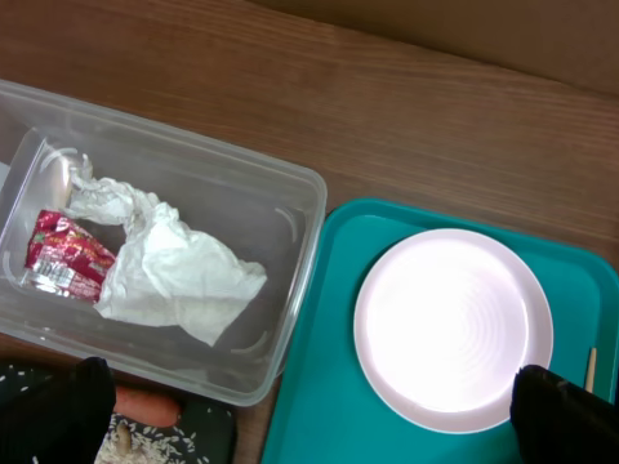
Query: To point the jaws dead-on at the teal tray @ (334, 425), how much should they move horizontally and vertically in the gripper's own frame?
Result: Aligning the claw with the teal tray @ (334, 425) in the gripper frame takes 0.019 m right and 0.264 m down.
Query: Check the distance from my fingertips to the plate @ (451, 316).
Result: The fingertips are 0.343 m from the plate @ (451, 316).
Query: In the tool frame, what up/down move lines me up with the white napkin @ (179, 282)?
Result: In the gripper frame, the vertical correction needed to align with the white napkin @ (179, 282) is 0.134 m down.
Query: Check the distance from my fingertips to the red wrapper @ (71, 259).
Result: The fingertips are 0.361 m from the red wrapper @ (71, 259).
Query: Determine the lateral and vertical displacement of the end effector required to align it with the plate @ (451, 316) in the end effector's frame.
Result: The in-plane displacement from the gripper axis to the plate @ (451, 316) amounts to 0.133 m right and 0.180 m down.
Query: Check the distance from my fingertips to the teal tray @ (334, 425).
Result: The fingertips are 0.333 m from the teal tray @ (334, 425).
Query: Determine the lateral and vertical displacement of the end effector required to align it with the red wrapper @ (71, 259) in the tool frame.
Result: In the tool frame, pointing the fingers straight at the red wrapper @ (71, 259) calls for a shift of 0.222 m left and 0.117 m down.
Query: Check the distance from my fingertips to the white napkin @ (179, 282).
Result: The fingertips are 0.306 m from the white napkin @ (179, 282).
